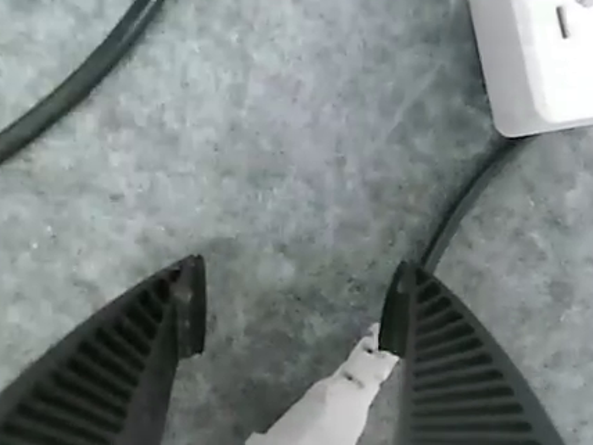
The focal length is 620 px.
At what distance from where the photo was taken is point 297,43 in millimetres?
135

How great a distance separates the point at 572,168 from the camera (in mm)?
157

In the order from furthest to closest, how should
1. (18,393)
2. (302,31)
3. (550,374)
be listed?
(550,374), (302,31), (18,393)

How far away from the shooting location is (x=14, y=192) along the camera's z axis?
4.67 inches

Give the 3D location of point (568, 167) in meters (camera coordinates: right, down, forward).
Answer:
(0.066, -0.014, 0.157)

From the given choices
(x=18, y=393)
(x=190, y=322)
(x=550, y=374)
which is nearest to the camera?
(x=18, y=393)

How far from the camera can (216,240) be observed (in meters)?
0.131

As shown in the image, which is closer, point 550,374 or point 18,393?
point 18,393

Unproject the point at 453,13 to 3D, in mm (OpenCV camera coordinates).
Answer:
(37, -49, 146)

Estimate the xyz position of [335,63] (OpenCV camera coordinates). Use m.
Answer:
(0.009, -0.035, 0.137)

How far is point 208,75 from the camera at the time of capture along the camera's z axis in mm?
129

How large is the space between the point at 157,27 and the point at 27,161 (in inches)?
1.49

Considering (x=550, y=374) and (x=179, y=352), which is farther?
(x=550, y=374)

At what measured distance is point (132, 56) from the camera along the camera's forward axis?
12.4cm

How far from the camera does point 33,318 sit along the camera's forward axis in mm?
121

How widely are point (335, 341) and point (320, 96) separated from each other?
5.4 centimetres

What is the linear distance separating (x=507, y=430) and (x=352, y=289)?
55 millimetres

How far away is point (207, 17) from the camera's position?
0.421ft

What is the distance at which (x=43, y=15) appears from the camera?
11.9 cm

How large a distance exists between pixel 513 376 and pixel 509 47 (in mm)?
70

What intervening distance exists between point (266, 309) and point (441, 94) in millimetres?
64

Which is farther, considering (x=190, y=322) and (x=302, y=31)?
(x=302, y=31)
